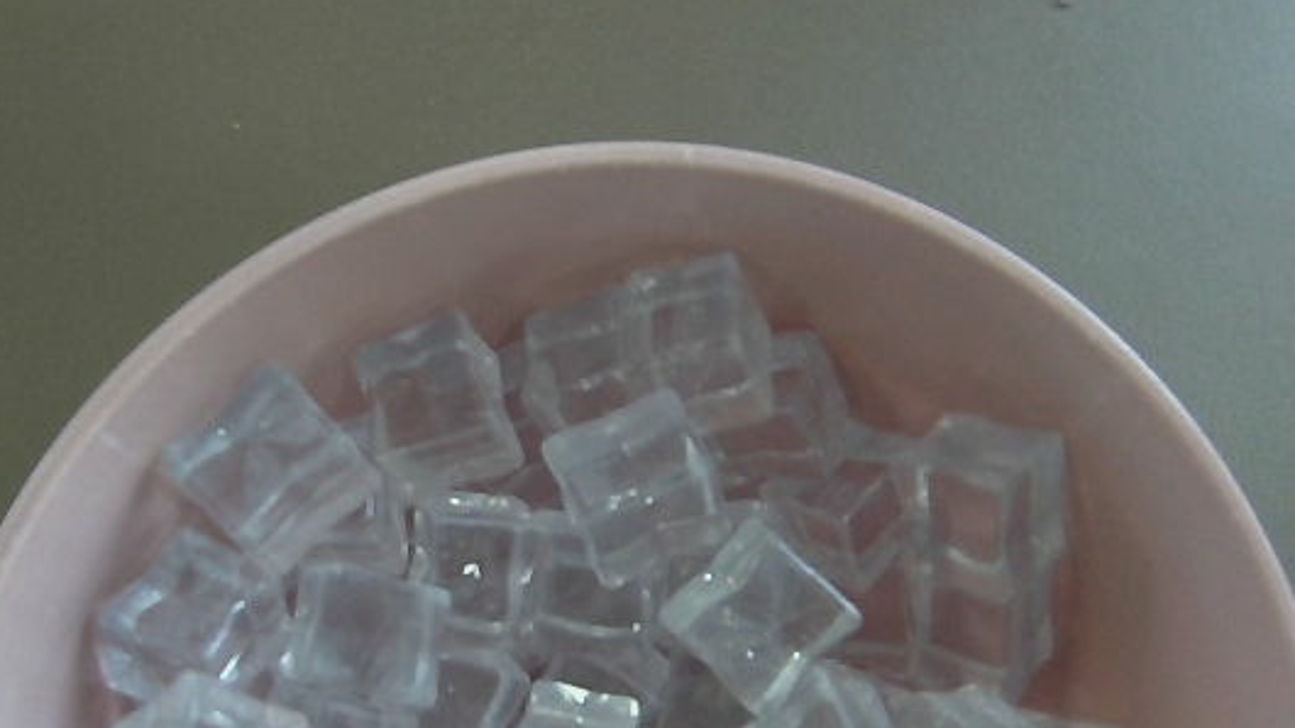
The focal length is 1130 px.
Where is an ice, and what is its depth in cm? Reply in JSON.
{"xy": [272, 467], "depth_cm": 18.0}
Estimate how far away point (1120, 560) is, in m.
0.19
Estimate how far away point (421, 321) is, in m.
0.19
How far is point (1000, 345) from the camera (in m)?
0.18
